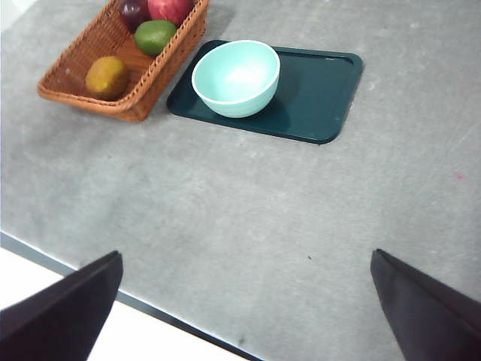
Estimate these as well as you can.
Q: Tell me how far the end effector's fingertips are from the dark tray located at (320,94). Round it. Answer in a sentence.
A: It's 39 cm.
Q: How far past the fingertips, in the pointing direction, is the teal bowl located at (235,77)? Round it. Tell me briefly.
A: Approximately 42 cm.
Q: Tell me the horizontal and vertical moves to align the end effector with the teal bowl located at (235,77). Round it. Tell me briefly.
A: 2 cm to the left and 3 cm up.
